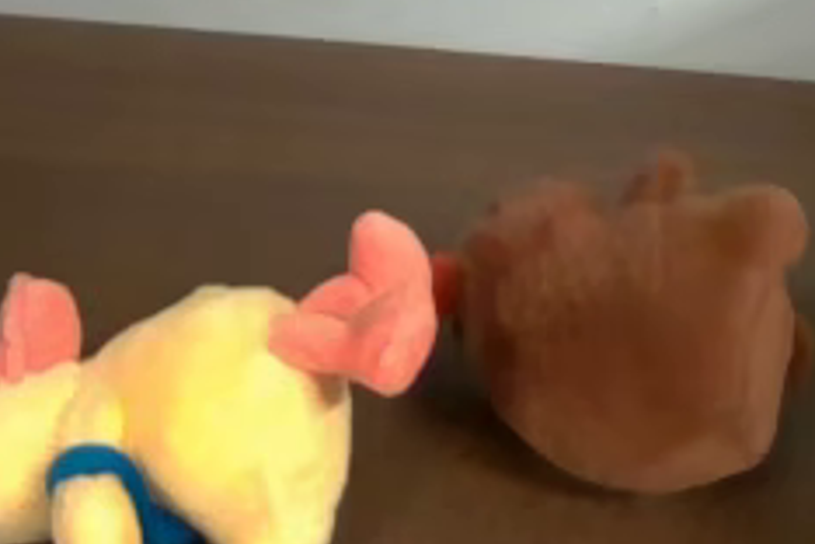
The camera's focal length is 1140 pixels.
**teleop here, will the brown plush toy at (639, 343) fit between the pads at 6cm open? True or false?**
False

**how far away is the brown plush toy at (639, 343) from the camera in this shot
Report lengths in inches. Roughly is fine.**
Roughly 13in

